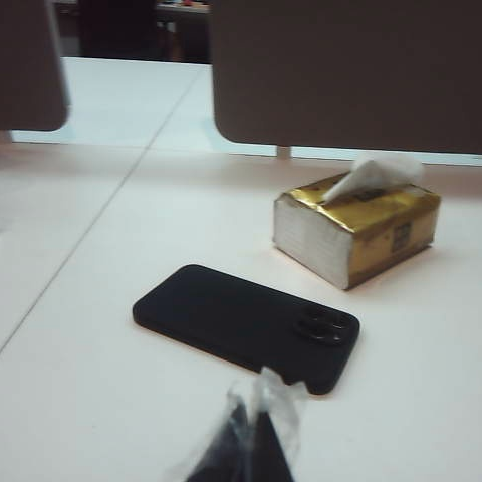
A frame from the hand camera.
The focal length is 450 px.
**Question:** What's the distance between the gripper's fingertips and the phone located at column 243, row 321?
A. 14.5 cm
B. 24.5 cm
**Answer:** B. 24.5 cm

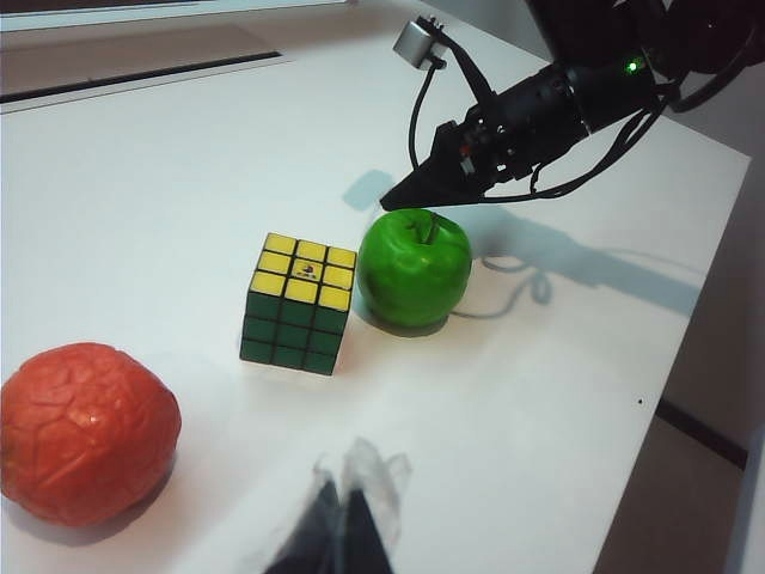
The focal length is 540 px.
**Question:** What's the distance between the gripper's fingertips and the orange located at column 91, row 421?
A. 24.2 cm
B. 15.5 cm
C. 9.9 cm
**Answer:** B. 15.5 cm

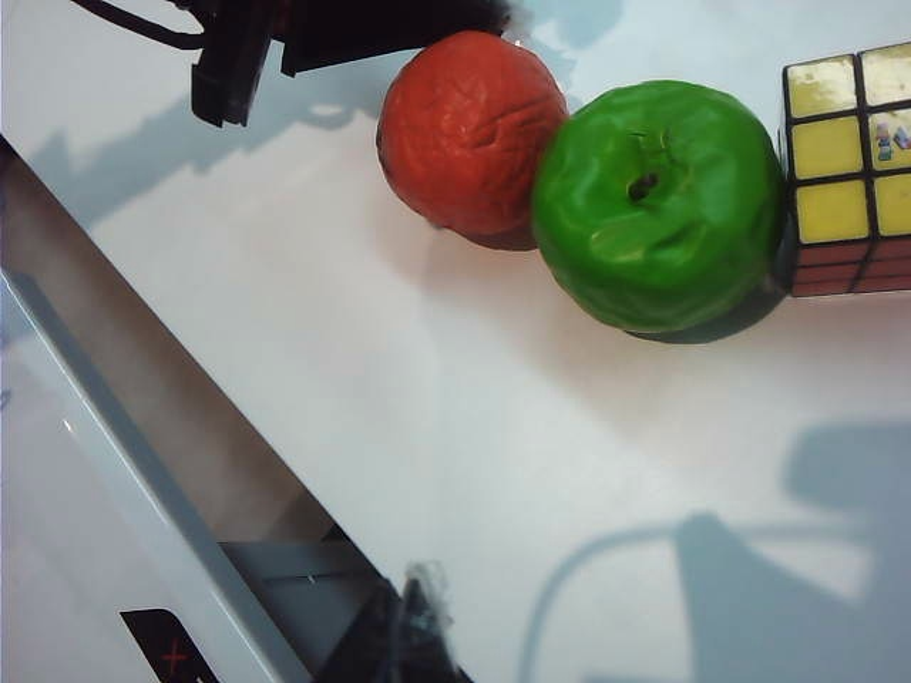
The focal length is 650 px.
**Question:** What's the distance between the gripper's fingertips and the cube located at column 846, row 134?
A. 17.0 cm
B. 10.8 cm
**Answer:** A. 17.0 cm

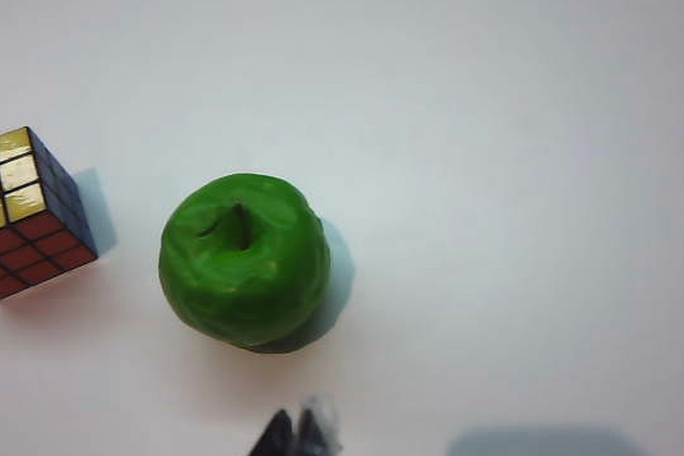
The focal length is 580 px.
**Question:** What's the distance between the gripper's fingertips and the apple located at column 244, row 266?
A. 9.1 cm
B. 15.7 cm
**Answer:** B. 15.7 cm

